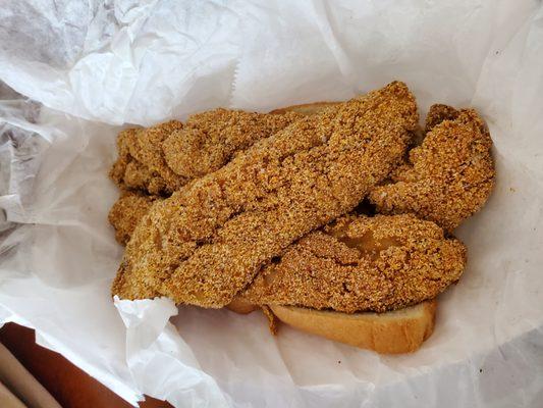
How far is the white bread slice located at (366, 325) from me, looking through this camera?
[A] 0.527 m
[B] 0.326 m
A
